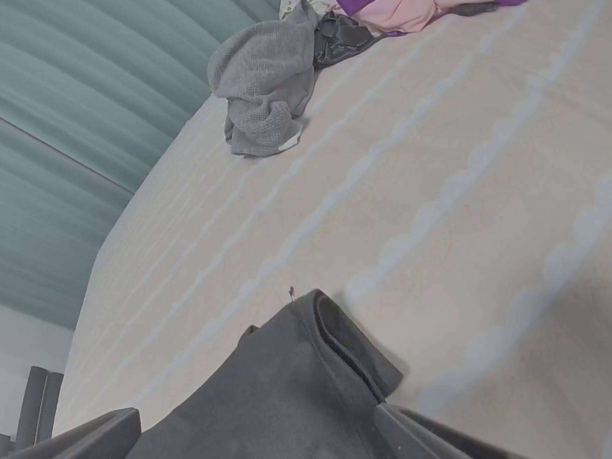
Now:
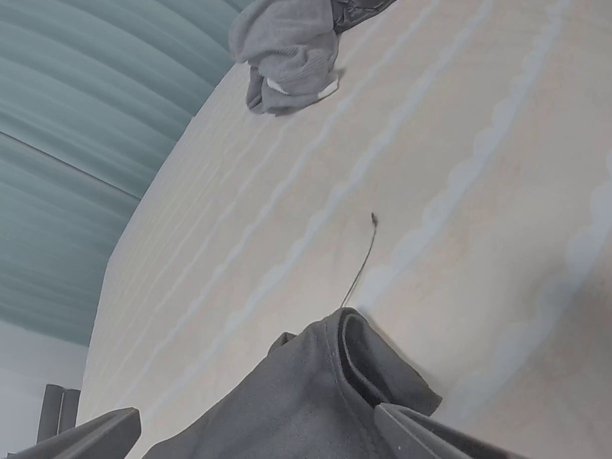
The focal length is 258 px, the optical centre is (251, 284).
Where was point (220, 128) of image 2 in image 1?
[204, 148]
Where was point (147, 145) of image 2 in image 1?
[145, 141]
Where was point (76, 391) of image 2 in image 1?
[59, 375]
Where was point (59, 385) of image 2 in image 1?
[43, 368]
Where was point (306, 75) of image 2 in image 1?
[267, 129]
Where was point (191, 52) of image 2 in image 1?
[194, 52]
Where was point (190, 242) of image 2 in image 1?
[160, 267]
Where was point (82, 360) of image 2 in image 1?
[67, 345]
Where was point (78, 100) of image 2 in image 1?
[79, 92]
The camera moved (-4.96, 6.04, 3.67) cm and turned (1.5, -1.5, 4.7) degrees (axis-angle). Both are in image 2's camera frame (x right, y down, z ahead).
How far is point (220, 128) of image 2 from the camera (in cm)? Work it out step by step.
Match in image 1: (204, 148)
Lens distortion: too large to triangulate
Depth ≈ 53.4 cm
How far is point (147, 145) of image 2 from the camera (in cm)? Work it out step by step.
Match in image 1: (145, 141)
Lens distortion: too large to triangulate
Depth ≈ 130.3 cm
